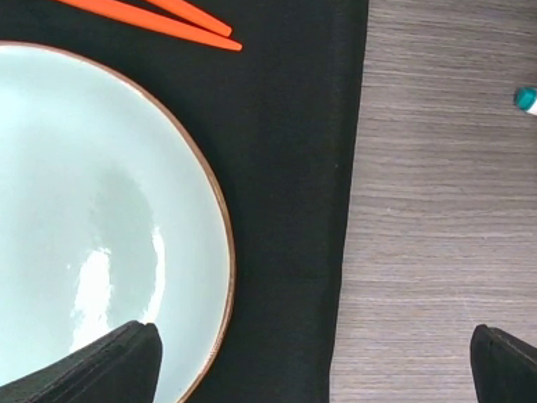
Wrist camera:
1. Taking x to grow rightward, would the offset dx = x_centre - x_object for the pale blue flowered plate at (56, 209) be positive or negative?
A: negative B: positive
B
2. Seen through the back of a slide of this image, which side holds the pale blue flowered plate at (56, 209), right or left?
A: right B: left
A
